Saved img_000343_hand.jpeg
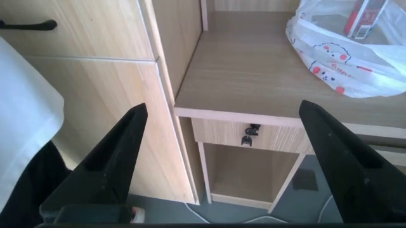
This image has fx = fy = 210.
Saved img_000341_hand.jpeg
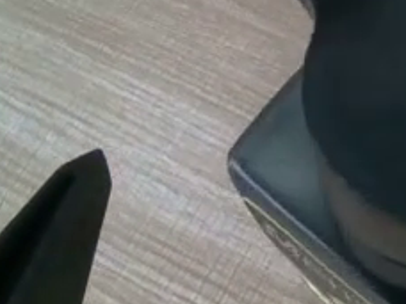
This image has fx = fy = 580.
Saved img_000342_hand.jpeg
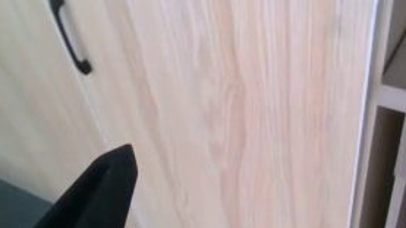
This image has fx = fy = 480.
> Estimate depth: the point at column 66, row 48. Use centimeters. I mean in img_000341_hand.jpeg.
The picture puts the point at column 66, row 48 at a depth of 26.2 centimeters.
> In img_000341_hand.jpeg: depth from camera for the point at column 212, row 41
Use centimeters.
In camera coordinates, the point at column 212, row 41 has a depth of 24.8 centimeters.
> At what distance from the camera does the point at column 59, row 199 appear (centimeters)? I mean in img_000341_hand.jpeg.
The point at column 59, row 199 lies at roughly 10.7 centimeters from the camera.
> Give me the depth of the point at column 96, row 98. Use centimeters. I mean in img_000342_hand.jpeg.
As far as I can tell, the point at column 96, row 98 is 76.1 centimeters from the camera.
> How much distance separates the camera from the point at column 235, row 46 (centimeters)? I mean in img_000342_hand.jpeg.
Measured from the camera, the point at column 235, row 46 is 54.2 centimeters away.
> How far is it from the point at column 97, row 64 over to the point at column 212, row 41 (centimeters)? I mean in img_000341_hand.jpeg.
Taking depth into account, the point at column 97, row 64 and the point at column 212, row 41 are 5.0 centimeters apart.
